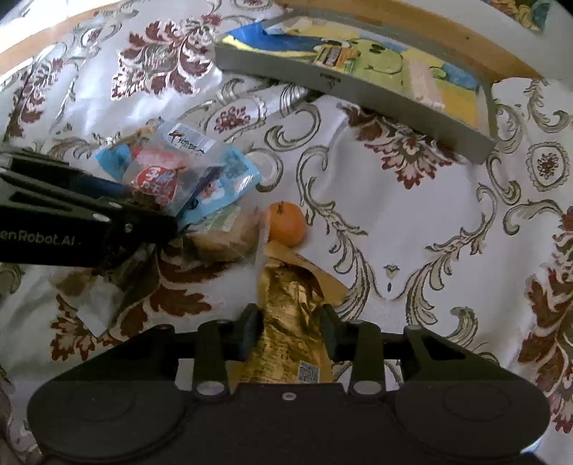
<question>Which one is farther, camera-wise: point x=466, y=406 or point x=233, y=246?</question>
<answer>Point x=233, y=246.</answer>
<question>How far does point x=233, y=246 sit from point x=466, y=406?</question>
<answer>6.5 inches.</answer>
<question>Is point x=442, y=194 nearer to the point the photo was taken from than point x=242, y=402?</question>
<answer>No.</answer>
<question>How far are point x=242, y=402 and point x=277, y=187 from each other?</question>
<answer>7.9 inches.</answer>
<question>How far away from the viewer does point x=87, y=336 sit?</question>
<answer>5.4 inches.</answer>
